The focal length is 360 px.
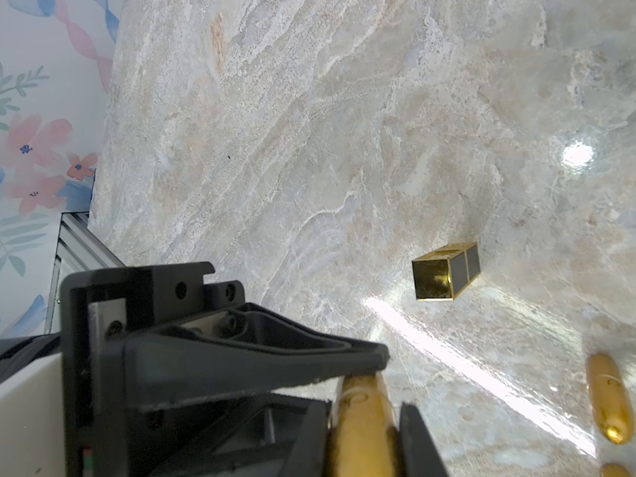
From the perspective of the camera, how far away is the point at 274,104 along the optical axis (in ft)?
1.17

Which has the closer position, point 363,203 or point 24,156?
point 363,203

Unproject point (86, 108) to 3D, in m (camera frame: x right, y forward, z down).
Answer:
(-0.341, 0.582, -0.183)

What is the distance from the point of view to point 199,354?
0.12 metres

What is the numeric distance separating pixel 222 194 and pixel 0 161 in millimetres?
348

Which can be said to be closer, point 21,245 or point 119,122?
point 119,122

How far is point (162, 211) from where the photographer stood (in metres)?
0.48

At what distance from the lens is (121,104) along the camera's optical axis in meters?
0.52

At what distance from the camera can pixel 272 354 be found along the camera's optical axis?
0.392ft

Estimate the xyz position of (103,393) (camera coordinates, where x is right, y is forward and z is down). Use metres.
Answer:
(-0.064, 0.123, 0.044)

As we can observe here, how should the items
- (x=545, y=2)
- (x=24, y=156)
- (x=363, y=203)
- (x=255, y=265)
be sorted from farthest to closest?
(x=24, y=156) > (x=255, y=265) > (x=363, y=203) > (x=545, y=2)

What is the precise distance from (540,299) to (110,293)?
244 millimetres

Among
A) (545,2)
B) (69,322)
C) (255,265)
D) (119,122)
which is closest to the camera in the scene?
(69,322)

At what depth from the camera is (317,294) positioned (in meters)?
0.34

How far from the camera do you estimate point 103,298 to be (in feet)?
0.45

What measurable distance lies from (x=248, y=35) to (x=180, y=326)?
0.32 m

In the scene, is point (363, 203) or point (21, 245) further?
point (21, 245)

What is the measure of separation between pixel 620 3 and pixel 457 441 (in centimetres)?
30.4

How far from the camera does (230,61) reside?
38.7 centimetres

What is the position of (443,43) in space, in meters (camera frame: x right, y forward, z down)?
(0.095, 0.252, -0.137)

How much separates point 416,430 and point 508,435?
22.7 centimetres

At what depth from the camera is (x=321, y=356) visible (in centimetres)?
11.9

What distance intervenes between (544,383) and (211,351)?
231mm
